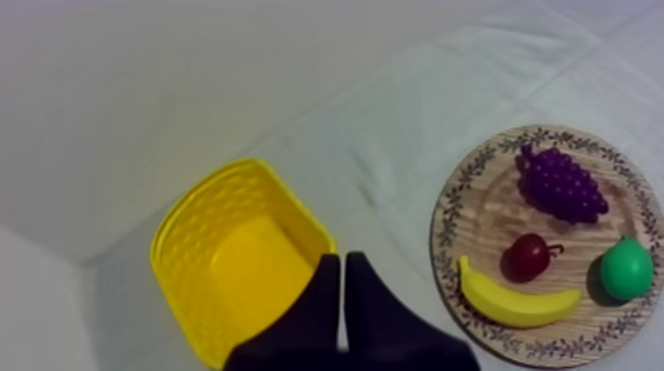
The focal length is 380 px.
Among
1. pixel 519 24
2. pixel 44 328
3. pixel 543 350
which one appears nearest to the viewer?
pixel 543 350

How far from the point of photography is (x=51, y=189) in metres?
0.481

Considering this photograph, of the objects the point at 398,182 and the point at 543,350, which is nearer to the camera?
the point at 543,350

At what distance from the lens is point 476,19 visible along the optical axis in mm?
631

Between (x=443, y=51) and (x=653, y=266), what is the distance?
1.568ft

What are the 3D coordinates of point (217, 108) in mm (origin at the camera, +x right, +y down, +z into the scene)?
(-169, -120, 544)

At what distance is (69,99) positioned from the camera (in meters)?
0.415

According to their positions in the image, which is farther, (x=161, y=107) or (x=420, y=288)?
(x=161, y=107)

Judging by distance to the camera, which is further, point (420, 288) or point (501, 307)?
point (420, 288)

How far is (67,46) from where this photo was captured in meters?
0.372

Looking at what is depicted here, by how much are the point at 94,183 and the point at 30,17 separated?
11.03 inches

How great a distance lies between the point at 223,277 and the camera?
0.514 m

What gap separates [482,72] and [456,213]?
26.2cm

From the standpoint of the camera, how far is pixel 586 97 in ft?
1.612

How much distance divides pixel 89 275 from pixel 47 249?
0.096m

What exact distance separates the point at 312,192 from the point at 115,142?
30.4 centimetres

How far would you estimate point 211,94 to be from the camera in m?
0.524

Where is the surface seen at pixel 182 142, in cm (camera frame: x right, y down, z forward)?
(-22.8, -7.0, 55.3)

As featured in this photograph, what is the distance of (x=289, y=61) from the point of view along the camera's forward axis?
54.6 centimetres

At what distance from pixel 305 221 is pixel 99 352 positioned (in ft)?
1.454

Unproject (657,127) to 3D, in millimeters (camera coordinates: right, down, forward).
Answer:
(507, -94, 427)

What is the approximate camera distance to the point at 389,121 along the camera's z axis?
0.571 m

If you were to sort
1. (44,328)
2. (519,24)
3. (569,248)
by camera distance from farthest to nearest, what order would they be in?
(519,24)
(44,328)
(569,248)
